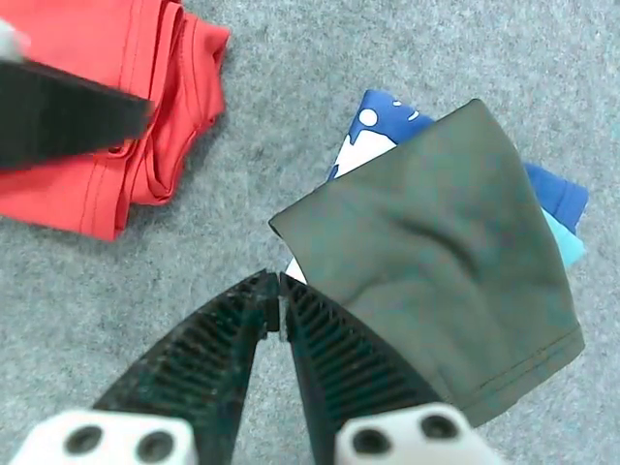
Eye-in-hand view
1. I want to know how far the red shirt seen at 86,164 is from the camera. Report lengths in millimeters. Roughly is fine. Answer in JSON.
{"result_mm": 233}
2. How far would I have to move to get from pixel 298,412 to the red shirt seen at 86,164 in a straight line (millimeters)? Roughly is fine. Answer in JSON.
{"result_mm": 207}
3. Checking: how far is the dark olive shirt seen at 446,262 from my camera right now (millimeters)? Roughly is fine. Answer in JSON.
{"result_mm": 255}
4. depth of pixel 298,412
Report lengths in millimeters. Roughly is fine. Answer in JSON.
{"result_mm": 304}
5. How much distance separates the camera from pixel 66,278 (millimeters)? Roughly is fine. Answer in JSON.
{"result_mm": 265}
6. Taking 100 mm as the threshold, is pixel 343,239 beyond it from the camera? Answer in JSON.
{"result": true}
